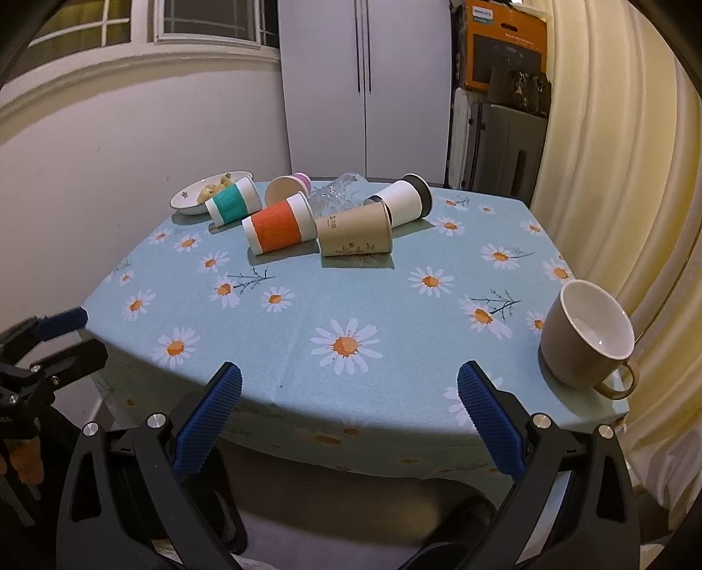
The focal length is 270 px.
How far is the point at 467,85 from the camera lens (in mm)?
932

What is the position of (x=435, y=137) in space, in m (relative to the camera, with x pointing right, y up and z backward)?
(0.528, 0.926, -1.363)

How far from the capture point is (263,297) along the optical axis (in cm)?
30.5

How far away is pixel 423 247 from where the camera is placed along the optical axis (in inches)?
14.46

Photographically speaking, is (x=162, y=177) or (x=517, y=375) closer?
(x=517, y=375)

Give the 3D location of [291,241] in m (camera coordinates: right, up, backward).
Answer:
(-0.077, 0.069, -0.359)

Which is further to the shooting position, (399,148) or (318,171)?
(318,171)

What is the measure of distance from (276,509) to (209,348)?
0.458m

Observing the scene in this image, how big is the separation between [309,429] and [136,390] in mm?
326

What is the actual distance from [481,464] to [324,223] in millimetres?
333

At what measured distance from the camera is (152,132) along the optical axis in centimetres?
59.4

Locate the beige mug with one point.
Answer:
(585, 337)

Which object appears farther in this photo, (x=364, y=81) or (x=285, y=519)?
(x=364, y=81)

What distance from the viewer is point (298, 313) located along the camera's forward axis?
0.932 feet

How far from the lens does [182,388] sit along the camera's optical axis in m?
0.240

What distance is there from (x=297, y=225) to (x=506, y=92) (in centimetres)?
116.0

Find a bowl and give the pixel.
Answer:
[193,199]

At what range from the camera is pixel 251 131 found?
1.170m

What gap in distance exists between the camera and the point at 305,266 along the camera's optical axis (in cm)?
34.5
